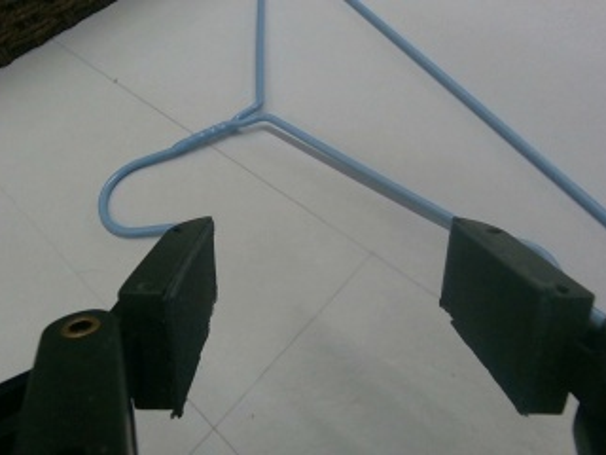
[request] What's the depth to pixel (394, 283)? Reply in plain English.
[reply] About 7 inches.
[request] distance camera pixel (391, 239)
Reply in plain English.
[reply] It's about 7 inches away.
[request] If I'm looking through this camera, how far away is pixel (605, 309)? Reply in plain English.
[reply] It's about 6 inches away.
